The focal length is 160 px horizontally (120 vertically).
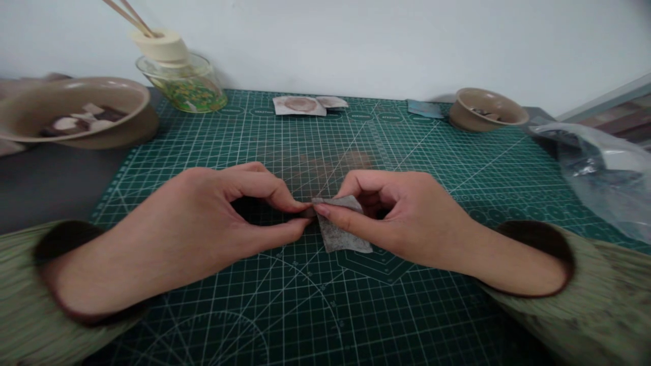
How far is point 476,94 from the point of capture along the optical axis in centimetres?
24.9

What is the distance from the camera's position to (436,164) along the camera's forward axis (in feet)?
0.718

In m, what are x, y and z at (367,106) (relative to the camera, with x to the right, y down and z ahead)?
(0.075, -0.173, 0.268)

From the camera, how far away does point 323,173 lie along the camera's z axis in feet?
0.612

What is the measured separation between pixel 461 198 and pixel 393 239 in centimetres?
15.1

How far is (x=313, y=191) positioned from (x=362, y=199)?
0.054m

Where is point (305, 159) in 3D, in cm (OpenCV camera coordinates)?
(-2.1, -4.0, 19.5)

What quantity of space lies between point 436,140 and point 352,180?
0.213 meters

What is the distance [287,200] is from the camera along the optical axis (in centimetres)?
12.4

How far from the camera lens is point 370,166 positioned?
0.203 meters

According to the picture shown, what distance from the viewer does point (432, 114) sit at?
0.280 meters

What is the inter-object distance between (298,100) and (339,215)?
0.237m

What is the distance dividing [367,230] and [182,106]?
28.1 centimetres

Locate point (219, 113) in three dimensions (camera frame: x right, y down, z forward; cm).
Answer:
(-14.0, -12.6, 21.4)

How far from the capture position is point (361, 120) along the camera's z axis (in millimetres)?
247

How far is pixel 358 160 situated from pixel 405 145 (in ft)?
0.283

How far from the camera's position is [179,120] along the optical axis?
19.9 cm

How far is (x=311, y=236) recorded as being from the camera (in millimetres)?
149
